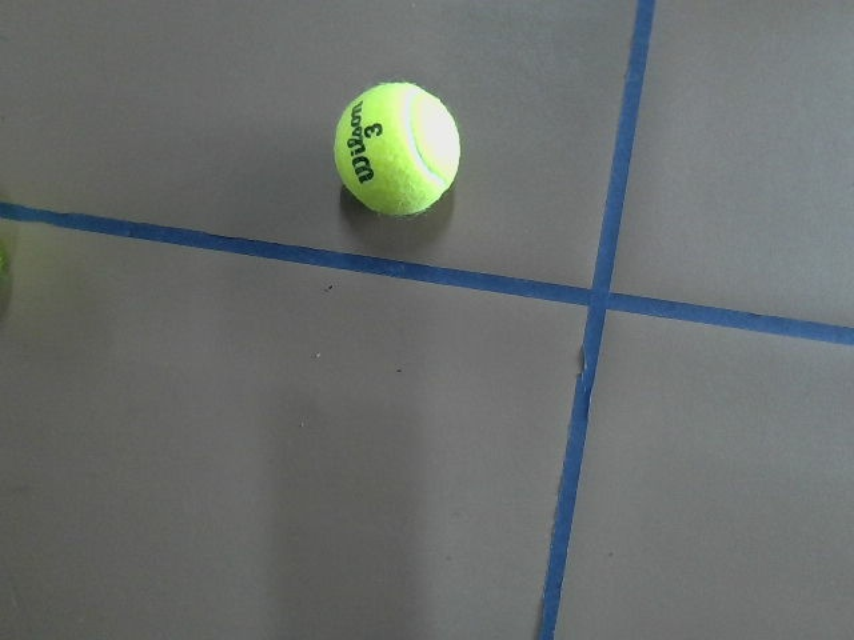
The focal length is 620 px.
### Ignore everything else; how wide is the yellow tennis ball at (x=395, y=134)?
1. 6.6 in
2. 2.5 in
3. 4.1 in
2

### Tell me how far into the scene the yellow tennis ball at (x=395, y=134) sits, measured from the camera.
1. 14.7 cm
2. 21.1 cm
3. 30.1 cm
3

